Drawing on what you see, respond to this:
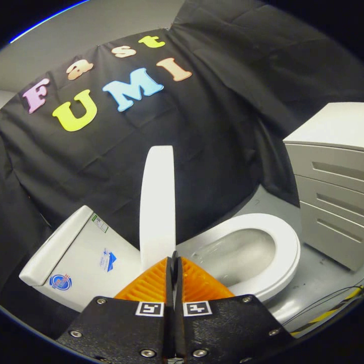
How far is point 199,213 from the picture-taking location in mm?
1093

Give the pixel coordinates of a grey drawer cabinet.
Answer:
(346,186)

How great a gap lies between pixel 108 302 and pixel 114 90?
111.9 cm

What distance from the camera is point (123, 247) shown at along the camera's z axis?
44.7cm

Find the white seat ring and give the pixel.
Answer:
[282,252]

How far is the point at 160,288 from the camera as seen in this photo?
84 millimetres

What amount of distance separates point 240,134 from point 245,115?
0.535 ft

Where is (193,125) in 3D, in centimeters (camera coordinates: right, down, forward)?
(7.0, -41.4, 99.3)

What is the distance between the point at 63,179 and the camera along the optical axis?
2.627 ft

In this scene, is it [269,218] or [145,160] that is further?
[145,160]

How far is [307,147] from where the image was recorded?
32.2 centimetres

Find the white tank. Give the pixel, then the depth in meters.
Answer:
(79, 258), 0.280 meters

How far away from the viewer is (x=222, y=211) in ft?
3.768

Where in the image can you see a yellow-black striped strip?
[334, 308]

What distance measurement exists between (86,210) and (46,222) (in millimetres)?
690

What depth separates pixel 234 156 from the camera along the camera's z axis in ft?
3.643

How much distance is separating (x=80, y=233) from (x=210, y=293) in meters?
0.383

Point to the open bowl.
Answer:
(236,255)

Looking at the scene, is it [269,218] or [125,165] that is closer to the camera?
[269,218]

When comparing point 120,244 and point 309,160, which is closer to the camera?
point 309,160

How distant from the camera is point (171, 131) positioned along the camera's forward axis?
3.138 ft

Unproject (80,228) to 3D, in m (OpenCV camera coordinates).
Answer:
(-0.258, 0.133, 0.351)

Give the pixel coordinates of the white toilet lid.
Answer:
(157,202)
